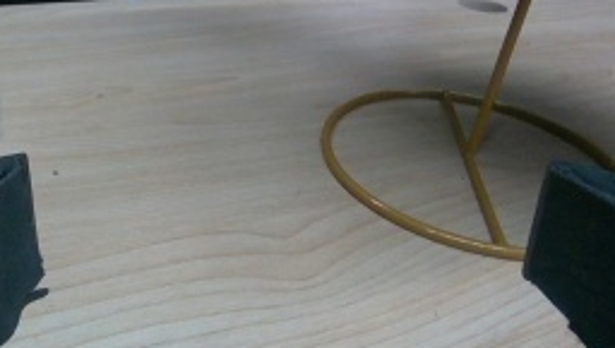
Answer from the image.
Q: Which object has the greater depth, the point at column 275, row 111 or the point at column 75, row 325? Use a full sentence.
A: Between the point at column 275, row 111 and the point at column 75, row 325, the more distant from the lens is the point at column 275, row 111.
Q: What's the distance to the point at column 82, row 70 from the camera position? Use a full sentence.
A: The depth of the point at column 82, row 70 is 34 centimetres.
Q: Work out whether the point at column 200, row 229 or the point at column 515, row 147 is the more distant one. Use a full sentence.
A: Ranking the point at column 200, row 229 and the point at column 515, row 147 by depth, the farther comes out as the point at column 515, row 147.
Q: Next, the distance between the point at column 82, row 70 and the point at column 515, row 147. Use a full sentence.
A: The direct distance between the point at column 82, row 70 and the point at column 515, row 147 works out to 28 centimetres.
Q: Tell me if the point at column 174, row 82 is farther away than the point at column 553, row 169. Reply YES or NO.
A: YES
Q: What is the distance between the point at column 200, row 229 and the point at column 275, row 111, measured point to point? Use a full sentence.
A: In the real scene, the point at column 200, row 229 and the point at column 275, row 111 are separated by 12 centimetres, point to point.
